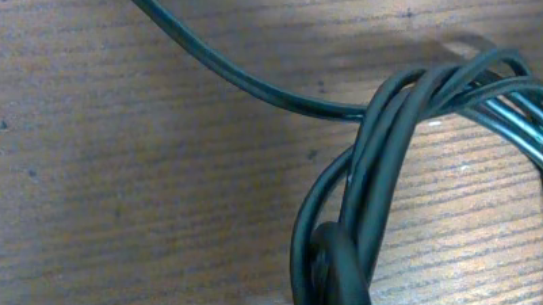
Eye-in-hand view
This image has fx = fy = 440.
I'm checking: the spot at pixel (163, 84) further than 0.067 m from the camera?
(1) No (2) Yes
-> 2
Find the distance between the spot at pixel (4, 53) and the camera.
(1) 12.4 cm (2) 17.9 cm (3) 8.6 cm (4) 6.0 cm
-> 1
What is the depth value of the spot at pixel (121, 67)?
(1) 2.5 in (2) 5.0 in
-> 2
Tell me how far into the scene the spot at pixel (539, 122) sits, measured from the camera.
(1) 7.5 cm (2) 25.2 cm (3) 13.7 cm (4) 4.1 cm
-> 3
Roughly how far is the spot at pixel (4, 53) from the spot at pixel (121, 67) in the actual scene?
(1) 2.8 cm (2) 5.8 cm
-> 1
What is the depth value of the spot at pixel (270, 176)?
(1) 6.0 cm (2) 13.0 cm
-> 2
